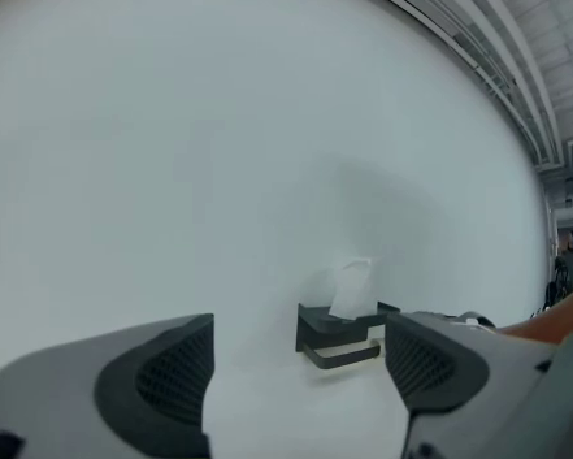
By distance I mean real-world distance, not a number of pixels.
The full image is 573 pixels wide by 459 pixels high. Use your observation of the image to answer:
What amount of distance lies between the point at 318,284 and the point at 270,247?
114 millimetres

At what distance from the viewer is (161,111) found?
0.293 meters

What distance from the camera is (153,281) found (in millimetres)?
275

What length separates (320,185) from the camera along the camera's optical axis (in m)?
0.371

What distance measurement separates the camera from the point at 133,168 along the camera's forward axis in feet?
0.903

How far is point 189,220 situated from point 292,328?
10.14 inches

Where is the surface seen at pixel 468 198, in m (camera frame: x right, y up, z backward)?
(0.673, 0.110, -0.552)

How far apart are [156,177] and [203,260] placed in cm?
15.8

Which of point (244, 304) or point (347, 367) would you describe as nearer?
point (244, 304)

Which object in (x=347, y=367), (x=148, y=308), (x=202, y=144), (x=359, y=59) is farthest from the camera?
(x=359, y=59)

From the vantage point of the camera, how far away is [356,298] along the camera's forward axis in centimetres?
29.1

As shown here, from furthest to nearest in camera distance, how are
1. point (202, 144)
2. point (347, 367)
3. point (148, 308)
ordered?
point (347, 367) > point (202, 144) > point (148, 308)

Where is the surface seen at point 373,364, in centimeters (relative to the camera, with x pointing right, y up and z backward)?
(19.6, -31.7, -37.9)

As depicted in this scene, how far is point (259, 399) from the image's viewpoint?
0.304 m

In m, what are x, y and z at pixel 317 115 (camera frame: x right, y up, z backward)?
(0.066, 0.250, -0.384)

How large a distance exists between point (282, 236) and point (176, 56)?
0.445 meters

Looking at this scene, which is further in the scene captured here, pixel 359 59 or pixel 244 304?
pixel 359 59

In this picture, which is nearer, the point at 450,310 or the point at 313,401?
the point at 313,401

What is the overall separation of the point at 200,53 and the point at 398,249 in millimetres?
631

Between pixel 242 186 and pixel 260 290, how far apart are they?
0.179 meters

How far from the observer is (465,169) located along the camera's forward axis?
0.567 meters

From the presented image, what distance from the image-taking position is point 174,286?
0.934ft

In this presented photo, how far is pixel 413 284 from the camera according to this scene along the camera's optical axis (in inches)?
16.84
